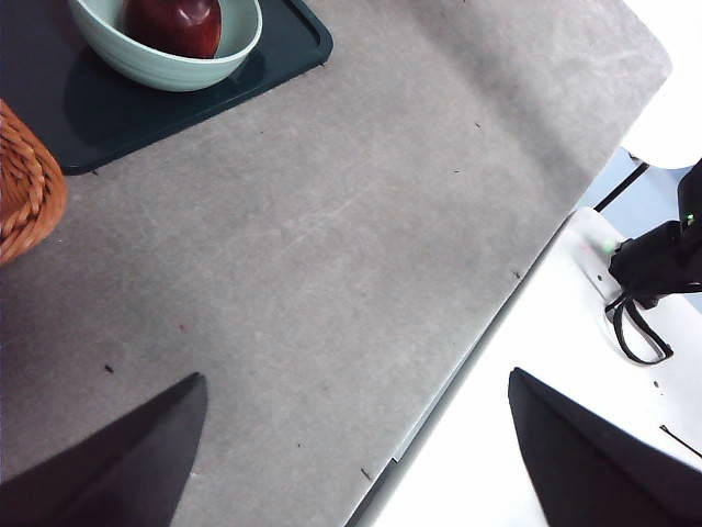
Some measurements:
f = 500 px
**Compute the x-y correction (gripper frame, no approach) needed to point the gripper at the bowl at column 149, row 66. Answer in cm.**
12.8 cm left; 7.7 cm up

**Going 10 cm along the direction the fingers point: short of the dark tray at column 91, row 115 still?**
Yes

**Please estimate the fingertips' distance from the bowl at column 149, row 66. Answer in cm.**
26.7 cm

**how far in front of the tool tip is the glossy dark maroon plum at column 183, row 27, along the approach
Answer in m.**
0.241 m

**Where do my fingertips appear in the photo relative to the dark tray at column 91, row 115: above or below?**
Below

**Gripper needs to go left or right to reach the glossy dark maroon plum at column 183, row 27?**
Left

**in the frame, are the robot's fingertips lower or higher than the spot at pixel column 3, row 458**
Higher

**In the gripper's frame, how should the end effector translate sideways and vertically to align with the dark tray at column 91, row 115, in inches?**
6.7 in left; 1.9 in up

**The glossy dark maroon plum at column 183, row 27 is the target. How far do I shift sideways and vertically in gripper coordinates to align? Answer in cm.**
11.1 cm left; 10.0 cm up

